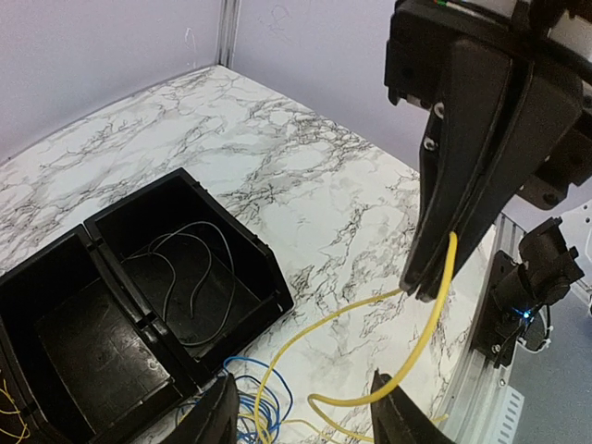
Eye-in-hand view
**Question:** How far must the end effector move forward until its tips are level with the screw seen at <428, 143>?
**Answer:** It's 62 millimetres.

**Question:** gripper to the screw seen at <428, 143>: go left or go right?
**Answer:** Right, that's it.

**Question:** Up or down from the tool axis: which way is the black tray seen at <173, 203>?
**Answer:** The gripper should go down.

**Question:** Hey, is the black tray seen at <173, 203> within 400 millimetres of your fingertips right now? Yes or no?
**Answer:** yes

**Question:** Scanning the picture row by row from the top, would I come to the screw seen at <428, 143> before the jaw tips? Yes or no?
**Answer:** Yes.

